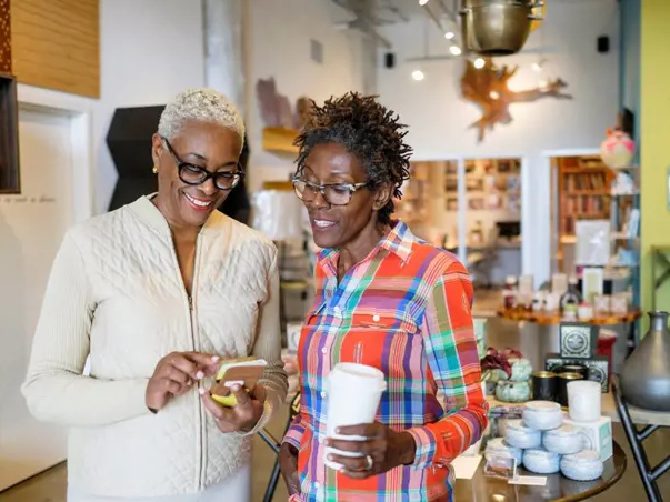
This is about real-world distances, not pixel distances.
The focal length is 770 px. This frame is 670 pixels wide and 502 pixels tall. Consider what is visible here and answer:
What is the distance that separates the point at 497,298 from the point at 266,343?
1012cm

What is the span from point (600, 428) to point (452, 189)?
30.8 feet

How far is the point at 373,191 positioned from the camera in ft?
5.42

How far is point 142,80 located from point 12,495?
123 inches

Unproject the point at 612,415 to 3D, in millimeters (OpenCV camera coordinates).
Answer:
(1010, 600, 2779)

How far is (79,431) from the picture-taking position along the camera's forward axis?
5.73 ft

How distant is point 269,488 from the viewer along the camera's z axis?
3273 millimetres

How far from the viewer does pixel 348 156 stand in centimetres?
162

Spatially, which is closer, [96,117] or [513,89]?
[96,117]

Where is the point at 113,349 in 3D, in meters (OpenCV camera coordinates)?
(-0.49, 0.22, 1.71)

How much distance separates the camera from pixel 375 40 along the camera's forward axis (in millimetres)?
11239

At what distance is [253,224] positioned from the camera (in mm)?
7333

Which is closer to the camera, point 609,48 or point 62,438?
point 62,438

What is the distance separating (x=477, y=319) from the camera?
322 cm

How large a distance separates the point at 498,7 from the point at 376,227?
2.26 metres

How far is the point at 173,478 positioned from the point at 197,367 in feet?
1.05

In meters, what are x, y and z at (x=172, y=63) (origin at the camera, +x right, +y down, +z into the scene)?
(-1.35, -1.56, 6.38)

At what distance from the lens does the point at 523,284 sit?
7016 mm

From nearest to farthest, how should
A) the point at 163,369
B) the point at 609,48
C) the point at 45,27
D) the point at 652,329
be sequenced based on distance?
1. the point at 163,369
2. the point at 652,329
3. the point at 45,27
4. the point at 609,48

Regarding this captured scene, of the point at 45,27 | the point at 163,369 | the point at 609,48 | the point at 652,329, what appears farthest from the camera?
the point at 609,48

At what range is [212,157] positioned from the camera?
1.73m

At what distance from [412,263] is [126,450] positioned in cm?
76

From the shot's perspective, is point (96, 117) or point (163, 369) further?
point (96, 117)
